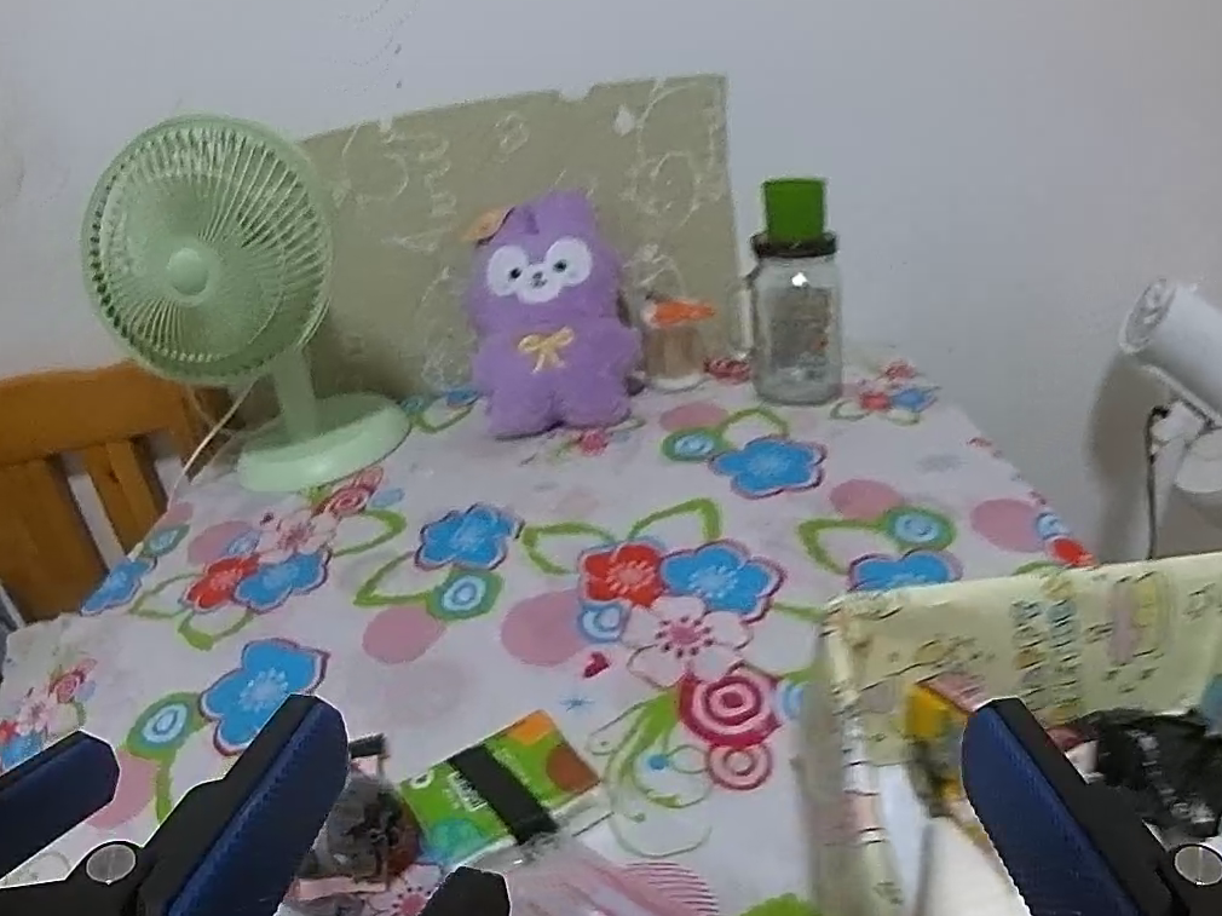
Relative to the pale yellow patterned box at (1212, 637), is steering to the right a move away from or toward it? Answer: toward
Is a rightward sweep from the image centre the one that risks meeting the pale yellow patterned box at (1212, 637)? Answer: yes
